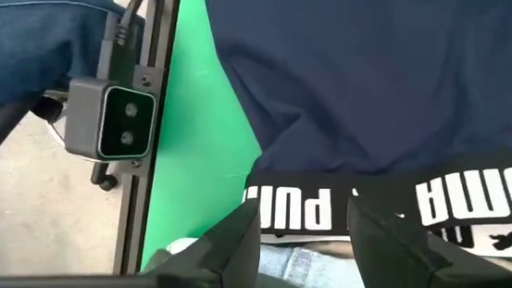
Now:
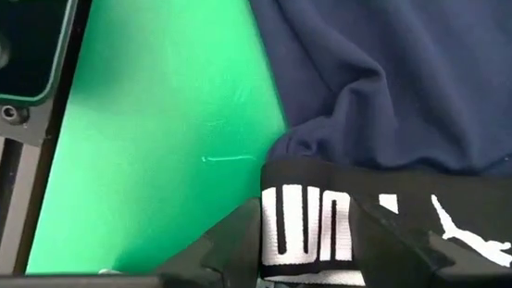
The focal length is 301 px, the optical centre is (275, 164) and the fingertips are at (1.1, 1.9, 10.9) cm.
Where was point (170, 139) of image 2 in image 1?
[206, 167]
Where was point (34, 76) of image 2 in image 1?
[141, 144]
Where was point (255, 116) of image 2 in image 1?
[246, 149]
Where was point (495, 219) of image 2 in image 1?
[395, 199]
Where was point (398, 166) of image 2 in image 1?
[330, 169]
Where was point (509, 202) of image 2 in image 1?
[405, 187]
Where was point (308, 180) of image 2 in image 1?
[276, 182]
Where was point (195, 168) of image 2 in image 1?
[220, 182]
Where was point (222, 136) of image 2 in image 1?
[231, 163]
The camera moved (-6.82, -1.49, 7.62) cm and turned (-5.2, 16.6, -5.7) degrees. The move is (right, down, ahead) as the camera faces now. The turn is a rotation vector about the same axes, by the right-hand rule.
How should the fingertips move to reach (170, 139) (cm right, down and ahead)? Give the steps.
Match in image 1: (206, 167)
Lens distortion: small
Without the rotation = (206, 167) rotated by (5.2, -16.6, 5.7) degrees = (106, 126)
Shift in x = 106 - 170 = -64 px
Pixels from centre = 106 - 275 = -169 px
Depth = (focal length * move right - pixels from centre * move ahead) / shift = (301 * (-6.82) - (-169) * 7.62) / (-64) = (-2052.82 - (-1287.78)) / (-64) = -765.04 / (-64) = 12.0 cm
Right of the camera = (x - centre x) * depth / focal length = (170 - 275) * 12.0 / 301 = -4.2 cm
Down from the camera = (y - centre y) * depth / focal length = (139 - 164) * 12.0 / 301 = -1.0 cm
From the fingertips = (right, down, depth) - fingertips = (-4.2, -1.0, 12.0) - (1.1, 1.9, 10.9) = (-5.3, -2.9, 1.1) cm
Would closing now pinch that exact spot? no
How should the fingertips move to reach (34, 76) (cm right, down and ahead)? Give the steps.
Match in image 1: (141, 144)
Lens distortion: small, but there's too little parallax to triangulate reliably
Estimated depth: about 9.1 cm
Right of the camera = (x - centre x) * depth / focal length = (34 - 275) * 9.1 / 301 = -7.3 cm
Down from the camera = (y - centre y) * depth / focal length = (76 - 164) * 9.1 / 301 = -2.7 cm
From the fingertips = (right, down, depth) - fingertips = (-7.3, -2.7, 9.1) - (1.1, 1.9, 10.9) = (-8.4, -4.6, -1.8) cm
Would closing now pinch that exact spot? no
